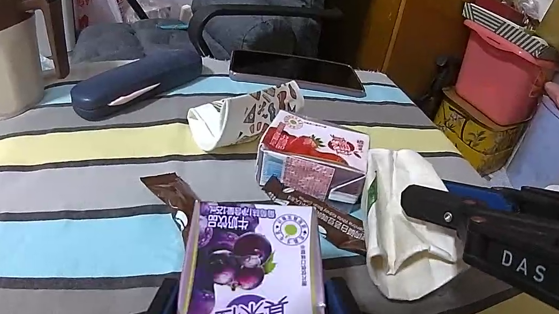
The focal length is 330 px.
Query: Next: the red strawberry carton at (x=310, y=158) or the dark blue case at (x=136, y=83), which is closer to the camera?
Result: The red strawberry carton
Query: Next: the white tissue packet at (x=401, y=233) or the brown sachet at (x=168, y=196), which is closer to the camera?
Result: The white tissue packet
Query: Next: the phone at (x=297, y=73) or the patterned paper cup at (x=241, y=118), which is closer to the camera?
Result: The patterned paper cup
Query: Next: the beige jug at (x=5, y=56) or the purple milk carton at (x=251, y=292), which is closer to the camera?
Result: The purple milk carton
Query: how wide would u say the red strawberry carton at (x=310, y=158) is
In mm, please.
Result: 69 millimeters
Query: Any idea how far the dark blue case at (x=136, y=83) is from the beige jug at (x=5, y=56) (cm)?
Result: 14 centimeters
